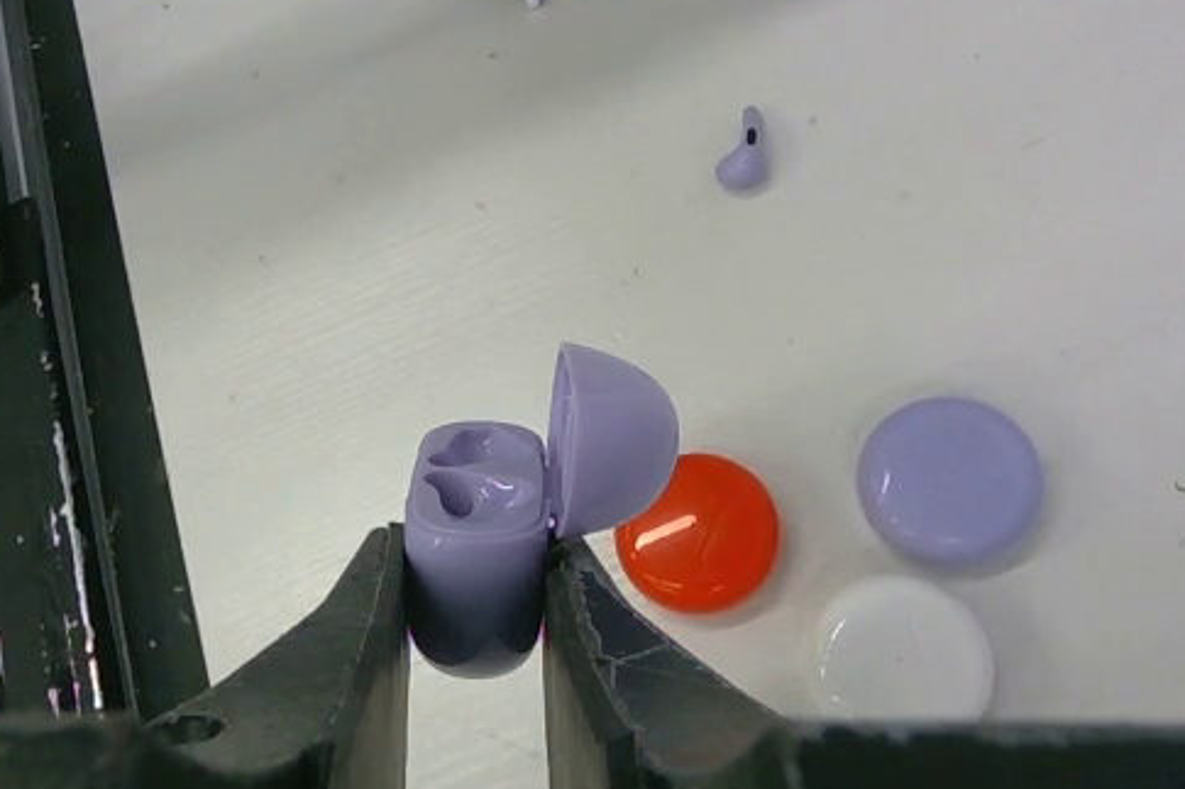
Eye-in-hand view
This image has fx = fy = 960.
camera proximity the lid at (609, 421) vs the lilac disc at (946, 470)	the lid
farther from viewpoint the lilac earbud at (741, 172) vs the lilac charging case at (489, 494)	the lilac earbud
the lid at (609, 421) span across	1.8 centimetres
